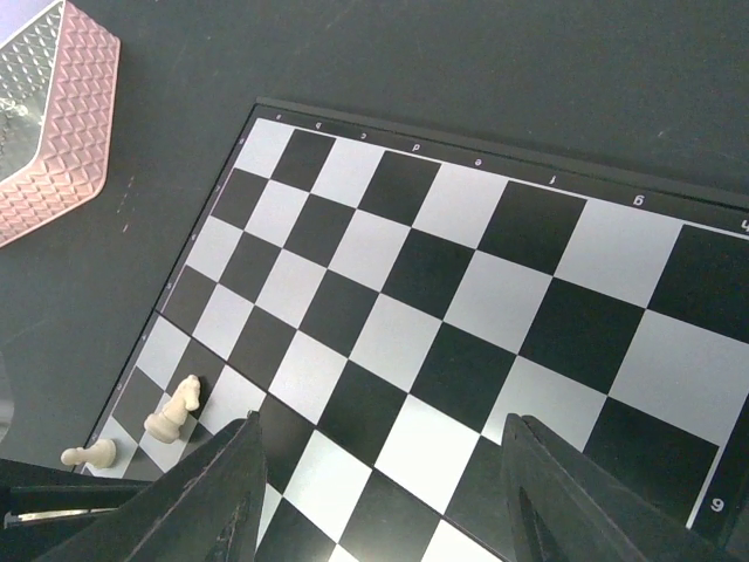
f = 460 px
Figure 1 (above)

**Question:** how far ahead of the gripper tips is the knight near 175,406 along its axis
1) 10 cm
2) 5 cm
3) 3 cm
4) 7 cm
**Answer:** 1

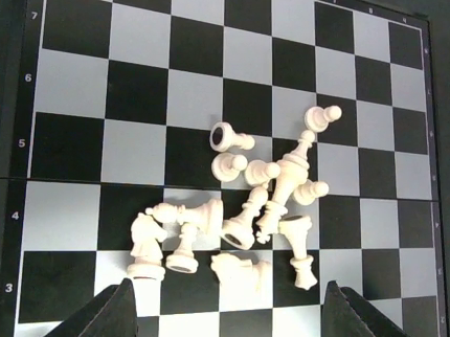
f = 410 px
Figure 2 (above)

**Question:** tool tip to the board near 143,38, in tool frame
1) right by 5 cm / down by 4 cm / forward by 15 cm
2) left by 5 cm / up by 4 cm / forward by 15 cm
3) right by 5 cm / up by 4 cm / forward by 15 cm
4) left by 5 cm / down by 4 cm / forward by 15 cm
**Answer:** 2

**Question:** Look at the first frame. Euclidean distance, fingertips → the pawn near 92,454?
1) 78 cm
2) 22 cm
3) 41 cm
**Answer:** 2

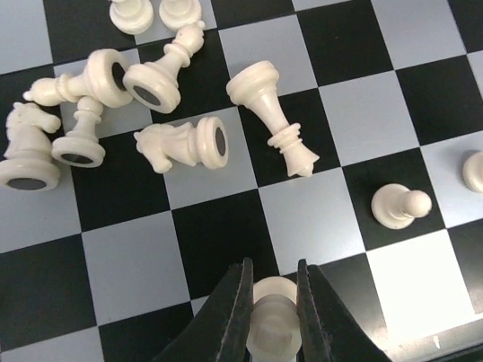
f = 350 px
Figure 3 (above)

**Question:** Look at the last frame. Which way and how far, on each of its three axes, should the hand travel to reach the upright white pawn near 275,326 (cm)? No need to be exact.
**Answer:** left by 0 cm / down by 0 cm / back by 1 cm

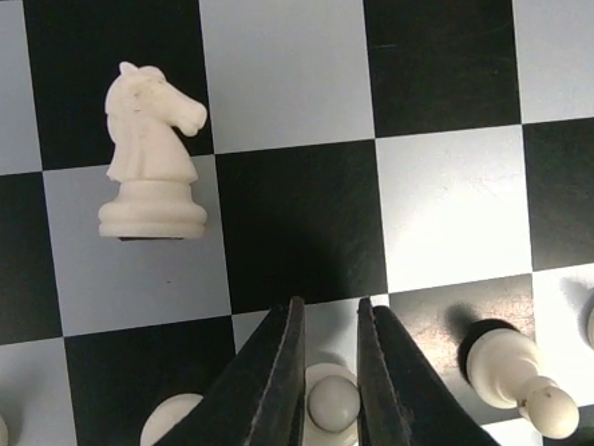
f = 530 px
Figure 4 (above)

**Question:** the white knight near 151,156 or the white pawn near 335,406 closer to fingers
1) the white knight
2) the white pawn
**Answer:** 2

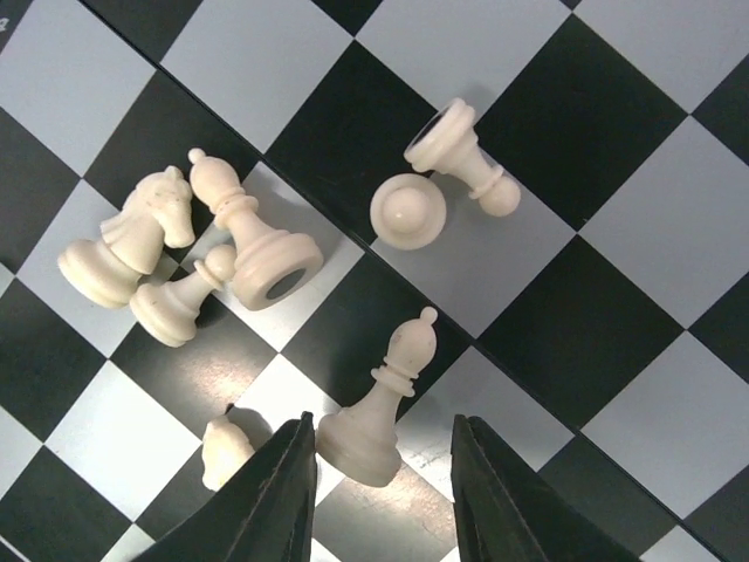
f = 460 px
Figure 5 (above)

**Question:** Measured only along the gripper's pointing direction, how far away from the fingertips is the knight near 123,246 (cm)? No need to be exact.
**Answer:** 2 cm

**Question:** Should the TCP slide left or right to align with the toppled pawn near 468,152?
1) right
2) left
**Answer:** 1

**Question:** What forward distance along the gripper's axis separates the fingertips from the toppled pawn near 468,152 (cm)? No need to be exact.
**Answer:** 2 cm

